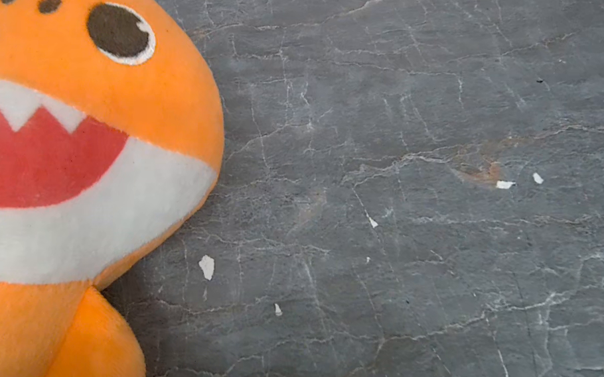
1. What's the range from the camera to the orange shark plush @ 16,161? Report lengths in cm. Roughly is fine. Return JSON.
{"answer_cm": 11}
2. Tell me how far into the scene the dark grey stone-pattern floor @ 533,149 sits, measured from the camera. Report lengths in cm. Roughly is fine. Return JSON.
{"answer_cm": 21}
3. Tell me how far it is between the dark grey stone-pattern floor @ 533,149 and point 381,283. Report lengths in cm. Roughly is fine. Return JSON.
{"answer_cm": 10}
